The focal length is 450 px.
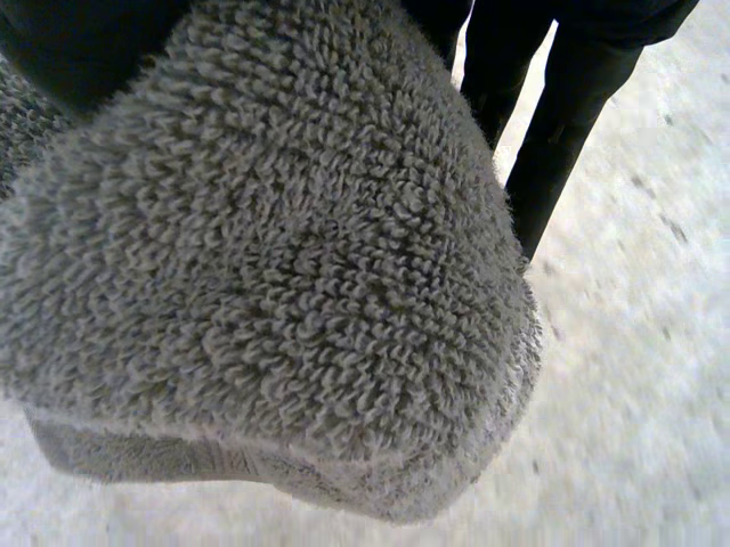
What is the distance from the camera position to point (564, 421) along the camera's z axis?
451 mm

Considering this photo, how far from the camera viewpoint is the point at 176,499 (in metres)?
0.424

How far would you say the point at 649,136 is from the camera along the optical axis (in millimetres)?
620

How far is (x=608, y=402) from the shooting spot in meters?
0.459

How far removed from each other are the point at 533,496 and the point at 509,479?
2.5cm

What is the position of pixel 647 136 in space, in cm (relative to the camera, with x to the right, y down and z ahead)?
(39.9, -18.6, 62.0)

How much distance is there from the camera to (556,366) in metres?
0.477

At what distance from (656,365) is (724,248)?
0.190m

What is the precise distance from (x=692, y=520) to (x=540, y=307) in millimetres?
236

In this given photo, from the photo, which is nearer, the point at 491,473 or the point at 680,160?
the point at 491,473

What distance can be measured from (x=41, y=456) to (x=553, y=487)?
19.76 inches

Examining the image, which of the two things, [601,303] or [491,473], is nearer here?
[491,473]

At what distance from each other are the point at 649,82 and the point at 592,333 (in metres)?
0.428

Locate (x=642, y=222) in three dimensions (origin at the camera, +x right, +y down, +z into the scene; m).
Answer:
(0.352, -0.059, 0.558)

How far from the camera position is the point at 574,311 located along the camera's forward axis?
50.5 cm

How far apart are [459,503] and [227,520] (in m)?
0.217

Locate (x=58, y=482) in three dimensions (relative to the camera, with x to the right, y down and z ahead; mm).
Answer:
(-293, 207, 432)

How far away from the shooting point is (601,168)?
0.596 meters

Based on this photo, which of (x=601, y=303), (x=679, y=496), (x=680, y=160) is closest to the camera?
(x=679, y=496)

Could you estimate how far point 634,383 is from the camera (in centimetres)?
46.9

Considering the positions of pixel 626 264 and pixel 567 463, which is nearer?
pixel 567 463

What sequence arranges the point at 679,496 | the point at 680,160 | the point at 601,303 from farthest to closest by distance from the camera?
the point at 680,160
the point at 601,303
the point at 679,496

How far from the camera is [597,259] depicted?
0.535m
